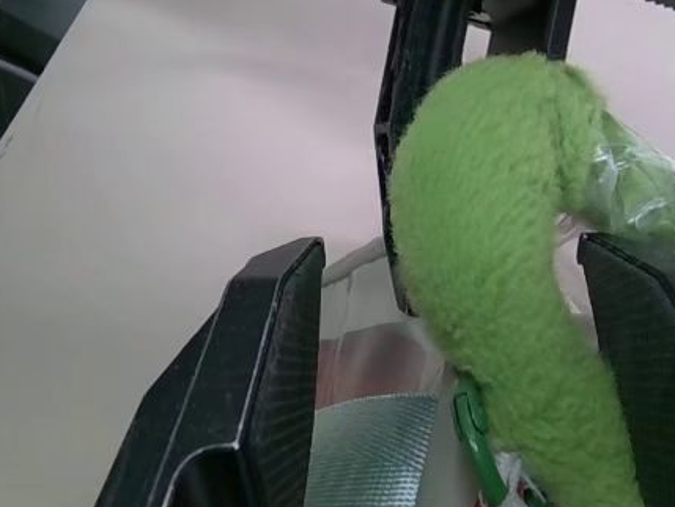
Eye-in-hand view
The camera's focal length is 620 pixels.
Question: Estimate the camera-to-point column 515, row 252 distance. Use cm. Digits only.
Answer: 8.8

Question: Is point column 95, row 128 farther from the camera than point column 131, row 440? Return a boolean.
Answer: True

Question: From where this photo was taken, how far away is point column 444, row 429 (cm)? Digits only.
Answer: 9.4

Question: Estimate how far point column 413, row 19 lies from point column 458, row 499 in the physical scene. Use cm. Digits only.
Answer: 9.0

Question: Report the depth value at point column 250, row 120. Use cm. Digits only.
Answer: 25.8

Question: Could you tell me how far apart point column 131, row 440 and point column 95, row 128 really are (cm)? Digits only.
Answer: 21.1

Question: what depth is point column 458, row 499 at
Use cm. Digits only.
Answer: 9.3

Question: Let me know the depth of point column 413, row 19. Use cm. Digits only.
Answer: 12.4

